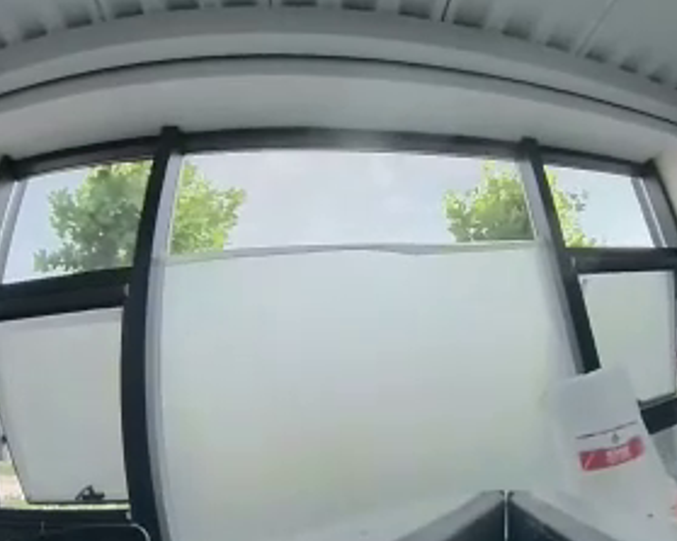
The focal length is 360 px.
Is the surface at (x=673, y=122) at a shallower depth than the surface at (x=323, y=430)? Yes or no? No
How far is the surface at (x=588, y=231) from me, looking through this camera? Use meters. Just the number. 1.64
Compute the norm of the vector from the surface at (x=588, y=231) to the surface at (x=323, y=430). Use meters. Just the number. 1.64
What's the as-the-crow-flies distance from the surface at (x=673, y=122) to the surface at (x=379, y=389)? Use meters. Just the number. 2.31
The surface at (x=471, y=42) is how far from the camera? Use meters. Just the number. 1.44
